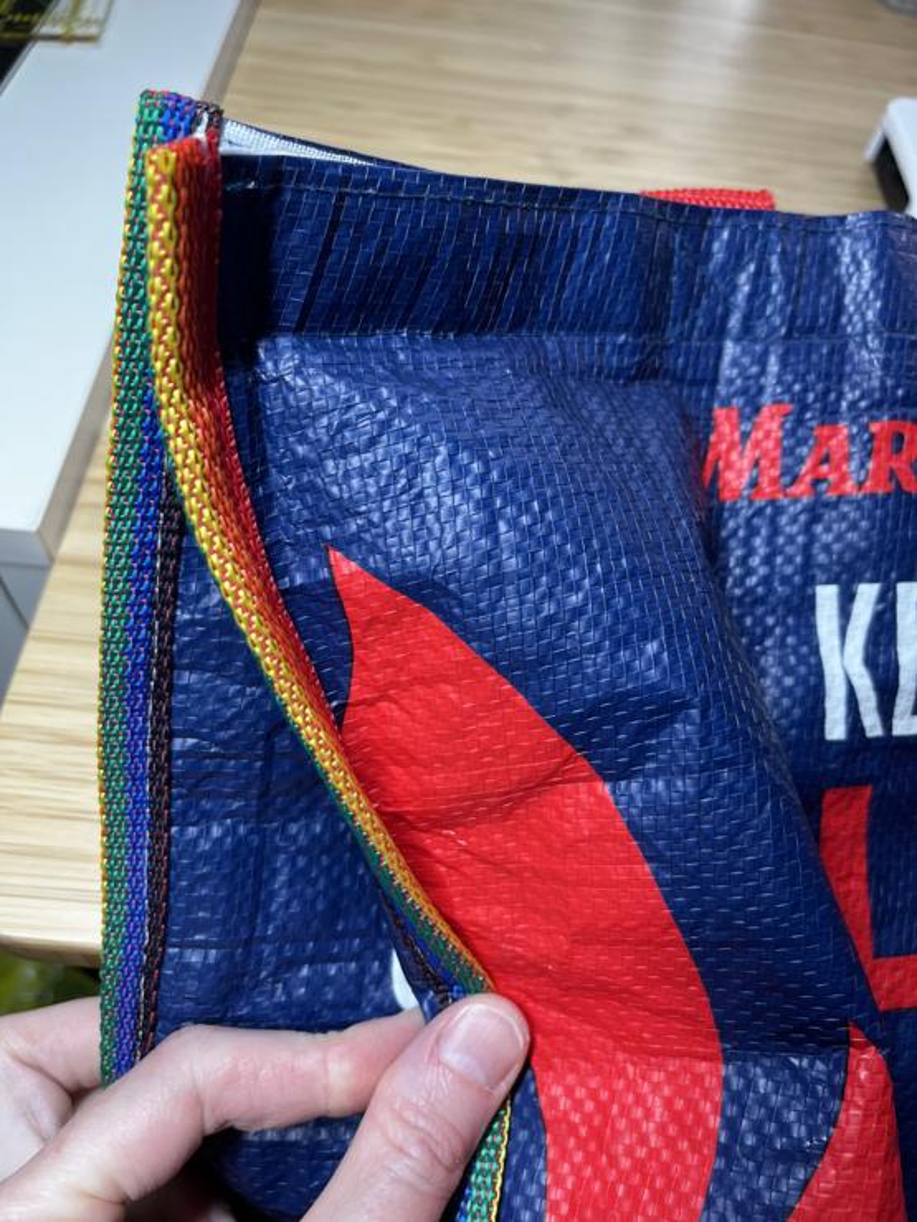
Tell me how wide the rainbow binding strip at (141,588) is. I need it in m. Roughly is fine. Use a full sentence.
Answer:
The rainbow binding strip at (141,588) measures 0.03 metres across.
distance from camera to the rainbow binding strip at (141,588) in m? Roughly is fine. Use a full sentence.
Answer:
The estimated depth of the rainbow binding strip at (141,588) from the camera is 0.25 metres.
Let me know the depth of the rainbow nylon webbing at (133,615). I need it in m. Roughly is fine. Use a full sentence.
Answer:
The rainbow nylon webbing at (133,615) sits 0.25 metres from the camera.
